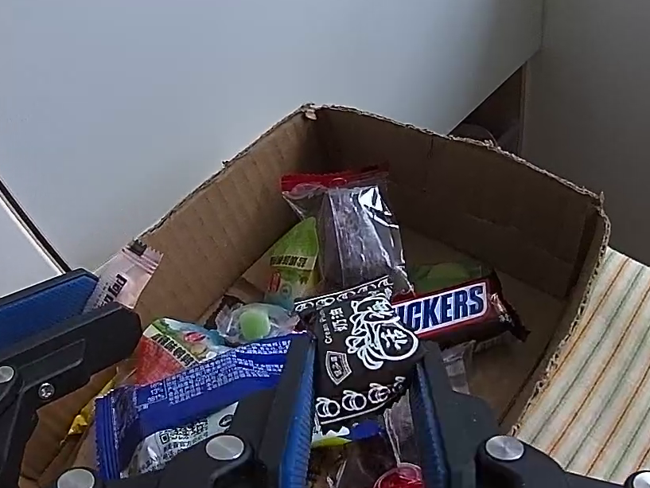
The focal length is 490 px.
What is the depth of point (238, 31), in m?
0.273
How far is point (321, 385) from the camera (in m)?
0.107
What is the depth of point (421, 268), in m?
0.238
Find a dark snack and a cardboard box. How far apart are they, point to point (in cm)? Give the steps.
Dark snack: at (472, 310), depth: about 19.0 cm
Cardboard box: at (472, 199), depth: about 22.1 cm
Offset in the image plane: about 4.7 cm
Depth offset = 22.1 - 19.0 = 3.1 cm
Straight-line distance = sqrt(offset in the image plane^2 + depth offset^2) = sqrt(4.7^2 + 3.1^2) = 5.6 cm
